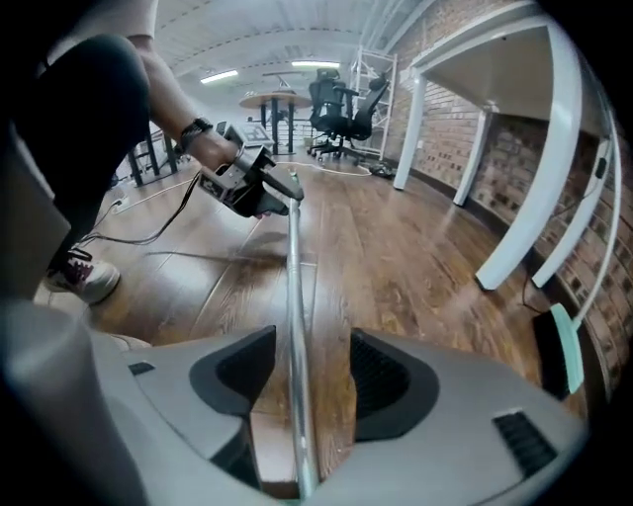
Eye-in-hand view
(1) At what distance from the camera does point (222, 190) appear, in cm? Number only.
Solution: 21.1
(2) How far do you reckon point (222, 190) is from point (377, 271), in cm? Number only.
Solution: 31.2
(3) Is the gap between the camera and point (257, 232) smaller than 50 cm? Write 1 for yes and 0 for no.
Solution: 1
